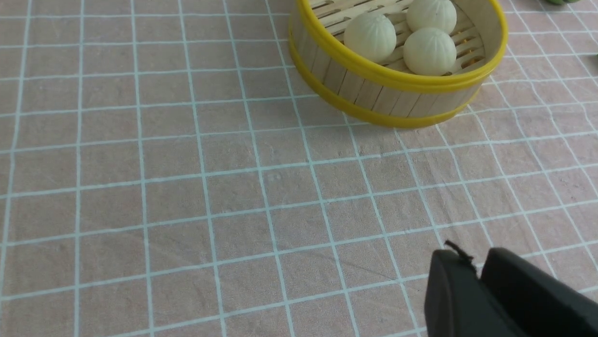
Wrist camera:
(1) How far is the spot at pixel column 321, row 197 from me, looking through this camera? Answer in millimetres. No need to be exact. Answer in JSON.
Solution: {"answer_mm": 382}
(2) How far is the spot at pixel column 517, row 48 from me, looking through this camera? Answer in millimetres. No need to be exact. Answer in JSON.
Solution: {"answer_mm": 562}
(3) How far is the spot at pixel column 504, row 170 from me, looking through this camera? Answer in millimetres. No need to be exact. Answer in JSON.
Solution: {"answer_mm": 445}
